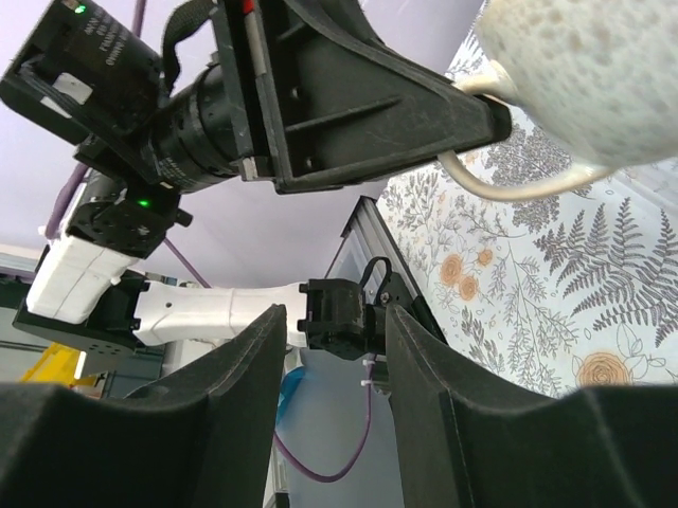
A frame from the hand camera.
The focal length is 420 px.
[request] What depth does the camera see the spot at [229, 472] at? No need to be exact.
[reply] 7 cm.
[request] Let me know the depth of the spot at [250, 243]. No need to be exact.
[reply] 79 cm.
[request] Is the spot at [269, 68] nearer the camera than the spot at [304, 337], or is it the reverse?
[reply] The spot at [269, 68].
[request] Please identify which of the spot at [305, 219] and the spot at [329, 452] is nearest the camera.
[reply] The spot at [329, 452].
